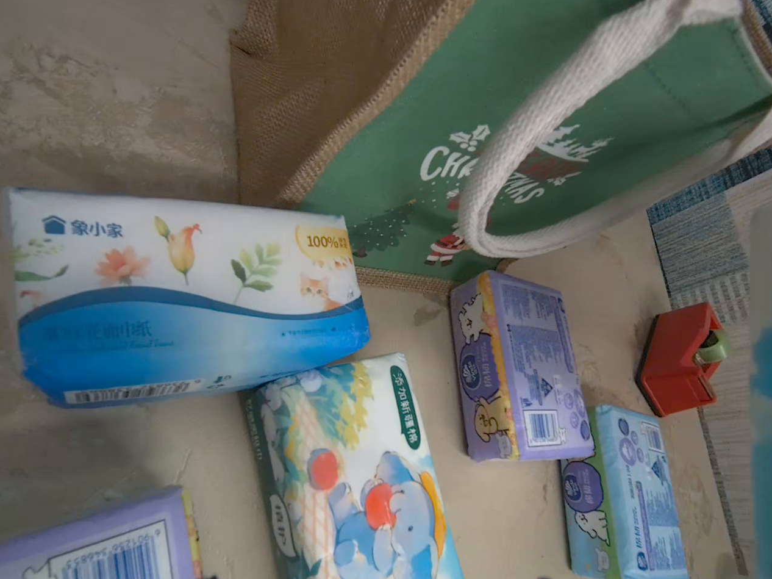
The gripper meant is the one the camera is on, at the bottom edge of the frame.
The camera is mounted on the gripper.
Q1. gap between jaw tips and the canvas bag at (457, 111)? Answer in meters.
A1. 0.169

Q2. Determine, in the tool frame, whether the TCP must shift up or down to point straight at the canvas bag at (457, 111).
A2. up

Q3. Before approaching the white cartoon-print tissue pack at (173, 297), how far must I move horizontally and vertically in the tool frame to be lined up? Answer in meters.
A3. left: 0.077, up: 0.031

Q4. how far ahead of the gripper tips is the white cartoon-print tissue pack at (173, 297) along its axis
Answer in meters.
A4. 0.080

